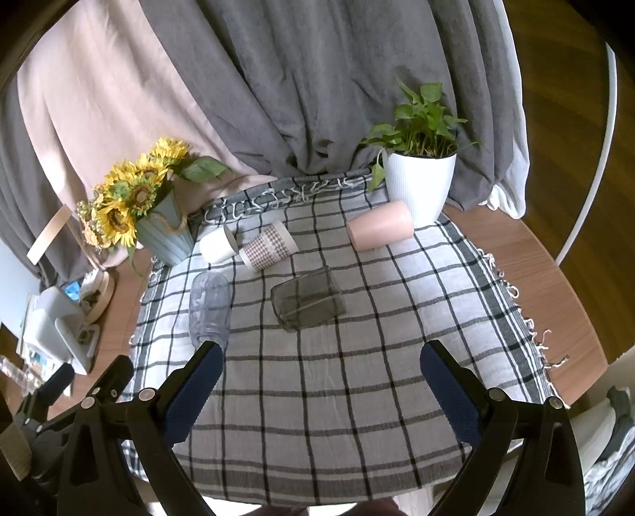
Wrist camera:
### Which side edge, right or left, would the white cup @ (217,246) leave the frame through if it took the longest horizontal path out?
Right.

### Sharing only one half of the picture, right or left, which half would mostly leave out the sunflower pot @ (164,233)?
Right.

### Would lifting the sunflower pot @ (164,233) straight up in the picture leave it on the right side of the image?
No.

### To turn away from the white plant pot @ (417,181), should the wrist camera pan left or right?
Left.

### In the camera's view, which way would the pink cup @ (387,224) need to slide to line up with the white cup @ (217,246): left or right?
Left.

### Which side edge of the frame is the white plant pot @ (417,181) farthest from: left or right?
Left.

